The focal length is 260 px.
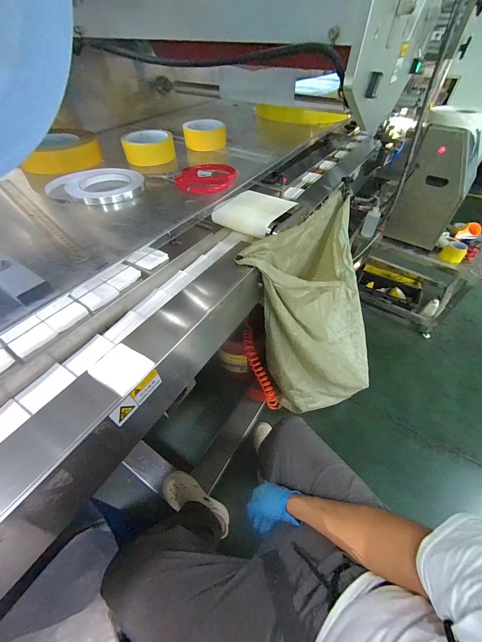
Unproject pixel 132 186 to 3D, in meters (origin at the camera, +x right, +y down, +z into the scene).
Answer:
(-0.177, -0.220, 0.419)

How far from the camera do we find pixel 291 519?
54.8 centimetres

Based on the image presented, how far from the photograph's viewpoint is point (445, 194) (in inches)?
46.15

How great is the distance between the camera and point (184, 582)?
46.9 centimetres

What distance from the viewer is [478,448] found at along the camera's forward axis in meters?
1.172

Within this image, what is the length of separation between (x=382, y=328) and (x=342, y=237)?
82.1 cm

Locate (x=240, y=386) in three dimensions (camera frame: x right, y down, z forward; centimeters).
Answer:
(-0.3, 33.9, 133.0)

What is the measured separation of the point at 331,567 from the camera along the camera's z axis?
43.8 cm

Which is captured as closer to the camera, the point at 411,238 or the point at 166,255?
the point at 166,255

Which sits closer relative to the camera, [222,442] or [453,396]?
[222,442]

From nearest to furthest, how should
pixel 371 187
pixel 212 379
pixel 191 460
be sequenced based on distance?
pixel 191 460 → pixel 212 379 → pixel 371 187

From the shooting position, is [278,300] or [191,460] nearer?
[278,300]

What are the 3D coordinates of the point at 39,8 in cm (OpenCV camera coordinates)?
(-15.5, -24.1, 19.8)

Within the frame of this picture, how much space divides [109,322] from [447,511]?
1554mm

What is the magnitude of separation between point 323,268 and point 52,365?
0.964 m

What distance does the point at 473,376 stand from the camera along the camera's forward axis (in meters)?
1.397

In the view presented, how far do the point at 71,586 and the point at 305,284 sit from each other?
0.956 metres

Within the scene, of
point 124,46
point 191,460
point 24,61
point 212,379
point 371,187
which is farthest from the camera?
point 371,187

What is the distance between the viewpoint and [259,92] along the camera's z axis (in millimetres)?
590

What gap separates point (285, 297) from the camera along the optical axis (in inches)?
29.27

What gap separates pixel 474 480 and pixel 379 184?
2.306 meters

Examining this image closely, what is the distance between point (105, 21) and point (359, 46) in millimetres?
486

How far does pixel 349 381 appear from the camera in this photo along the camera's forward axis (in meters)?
1.128
